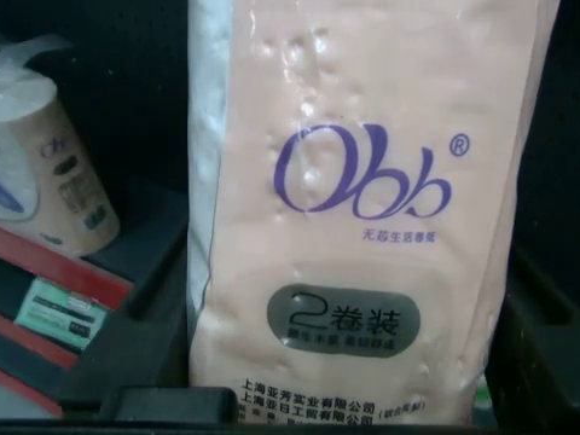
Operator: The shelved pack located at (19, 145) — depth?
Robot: approximately 33.3 cm
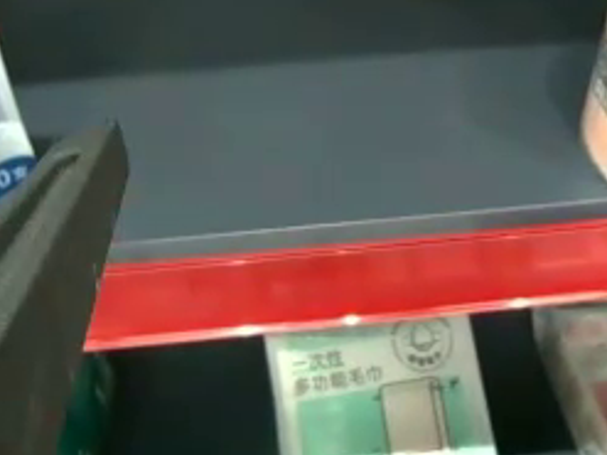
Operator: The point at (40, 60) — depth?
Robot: approximately 47.5 cm
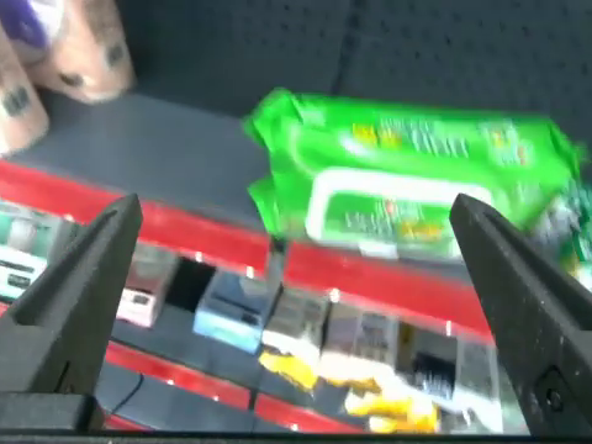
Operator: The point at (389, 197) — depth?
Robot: approximately 27.8 cm
